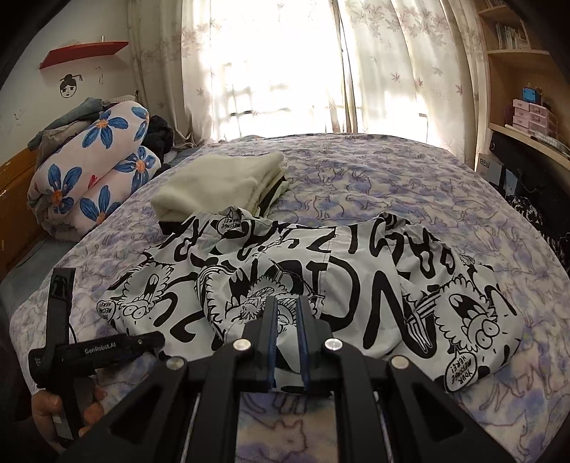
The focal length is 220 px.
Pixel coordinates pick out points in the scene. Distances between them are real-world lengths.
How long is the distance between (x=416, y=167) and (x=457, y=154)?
0.624 meters

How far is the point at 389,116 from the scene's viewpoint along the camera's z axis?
3.320ft

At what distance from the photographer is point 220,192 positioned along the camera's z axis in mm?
444

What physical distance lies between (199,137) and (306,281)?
4.628 feet

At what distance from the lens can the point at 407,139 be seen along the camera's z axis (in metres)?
0.922

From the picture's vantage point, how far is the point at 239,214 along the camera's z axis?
39.0 cm

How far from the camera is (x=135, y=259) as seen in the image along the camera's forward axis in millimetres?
402

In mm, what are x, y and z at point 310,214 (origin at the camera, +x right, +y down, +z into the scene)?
(51, -66, 460)

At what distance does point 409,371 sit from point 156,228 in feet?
1.976

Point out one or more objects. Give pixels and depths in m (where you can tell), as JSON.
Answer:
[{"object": "folded cream garment", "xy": [220, 185], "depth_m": 0.462}, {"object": "rolled floral quilt", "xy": [92, 164]}, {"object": "purple-patterned bed", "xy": [392, 185], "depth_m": 0.536}, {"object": "curtained window", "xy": [285, 64]}]

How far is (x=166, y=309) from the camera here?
0.274 m

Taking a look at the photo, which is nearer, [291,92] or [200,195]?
[200,195]

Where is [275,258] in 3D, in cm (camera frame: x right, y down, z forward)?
(-1.3, 1.6, 27.5)

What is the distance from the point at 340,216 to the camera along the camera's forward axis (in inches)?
17.42

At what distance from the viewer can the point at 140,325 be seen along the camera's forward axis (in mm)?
242

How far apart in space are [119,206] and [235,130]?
0.928 meters

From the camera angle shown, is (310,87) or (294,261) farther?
(310,87)

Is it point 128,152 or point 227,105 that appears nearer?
point 128,152
